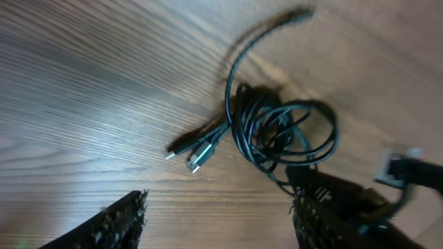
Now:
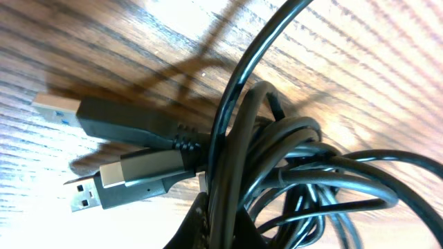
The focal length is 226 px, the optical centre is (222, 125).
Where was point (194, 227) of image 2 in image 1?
on the gripper
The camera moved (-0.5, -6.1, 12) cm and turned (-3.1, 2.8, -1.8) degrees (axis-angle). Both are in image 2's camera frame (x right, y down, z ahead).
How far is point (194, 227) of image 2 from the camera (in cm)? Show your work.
Same point in image 1: it moves with the camera, so can't triangulate
Depth ≈ 6.4 cm
